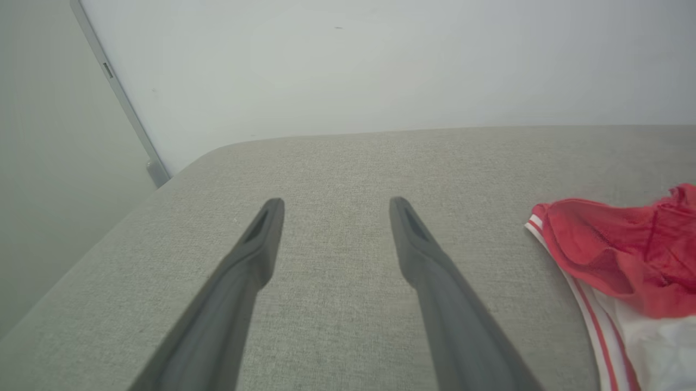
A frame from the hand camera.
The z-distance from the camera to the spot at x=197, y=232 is 290 millimeters.
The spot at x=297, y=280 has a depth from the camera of 220 millimeters.
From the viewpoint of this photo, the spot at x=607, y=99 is 549 millimeters away.
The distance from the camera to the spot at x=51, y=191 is 545 millimeters.
